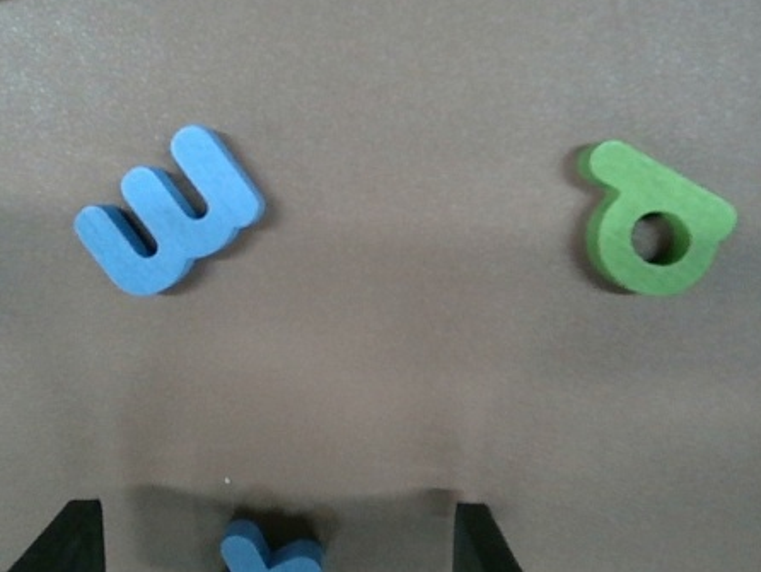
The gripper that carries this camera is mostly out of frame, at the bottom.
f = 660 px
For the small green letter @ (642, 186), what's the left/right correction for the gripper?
right: 7.4 centimeters

